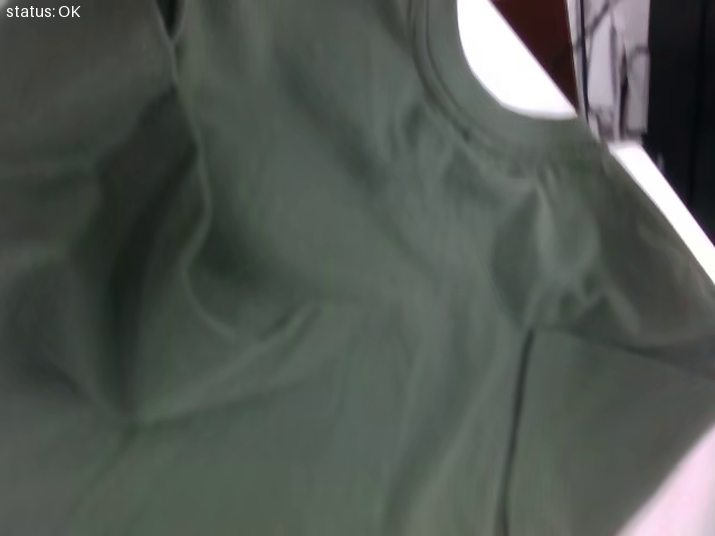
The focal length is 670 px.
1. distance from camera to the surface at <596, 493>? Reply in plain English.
0.495m from the camera.
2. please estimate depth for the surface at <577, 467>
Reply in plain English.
The camera is 0.480m from the surface at <577, 467>.
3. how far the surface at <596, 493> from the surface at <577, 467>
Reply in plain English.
Around 0.033m, point to point.
